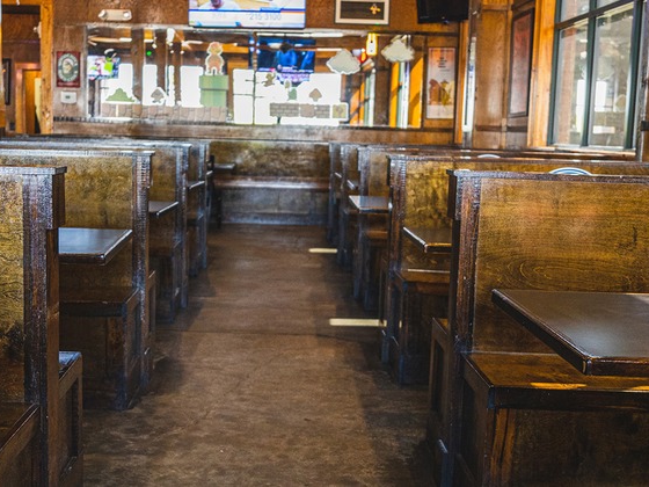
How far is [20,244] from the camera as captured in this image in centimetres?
205

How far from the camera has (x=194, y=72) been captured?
11.7m

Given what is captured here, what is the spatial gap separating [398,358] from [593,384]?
1776mm

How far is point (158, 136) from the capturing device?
11.2 m

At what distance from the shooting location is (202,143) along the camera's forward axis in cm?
710

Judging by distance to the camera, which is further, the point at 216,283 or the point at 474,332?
the point at 216,283

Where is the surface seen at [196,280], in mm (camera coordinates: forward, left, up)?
(6518, 1009, -288)

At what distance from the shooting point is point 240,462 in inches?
117

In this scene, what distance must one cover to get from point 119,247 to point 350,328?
2258 mm

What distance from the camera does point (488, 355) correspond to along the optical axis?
8.65 feet

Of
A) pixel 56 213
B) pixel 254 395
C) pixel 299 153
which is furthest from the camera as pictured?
pixel 299 153

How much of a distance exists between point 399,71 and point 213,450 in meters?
9.21

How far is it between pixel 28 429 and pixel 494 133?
7.66m

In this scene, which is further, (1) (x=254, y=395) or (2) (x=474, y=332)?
(1) (x=254, y=395)

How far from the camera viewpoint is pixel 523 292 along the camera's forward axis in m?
2.17

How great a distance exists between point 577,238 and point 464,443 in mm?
747

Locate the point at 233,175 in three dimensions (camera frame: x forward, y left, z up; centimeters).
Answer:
(1094, 120, 90)

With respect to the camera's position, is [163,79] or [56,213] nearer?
[56,213]

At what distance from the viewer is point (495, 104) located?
8968 mm

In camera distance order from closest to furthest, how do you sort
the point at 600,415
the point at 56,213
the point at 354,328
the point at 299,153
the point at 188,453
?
the point at 56,213
the point at 600,415
the point at 188,453
the point at 354,328
the point at 299,153

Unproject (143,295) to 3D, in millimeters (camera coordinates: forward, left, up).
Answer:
(3727, 820, -233)

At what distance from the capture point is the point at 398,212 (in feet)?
13.6

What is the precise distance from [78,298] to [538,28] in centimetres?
589
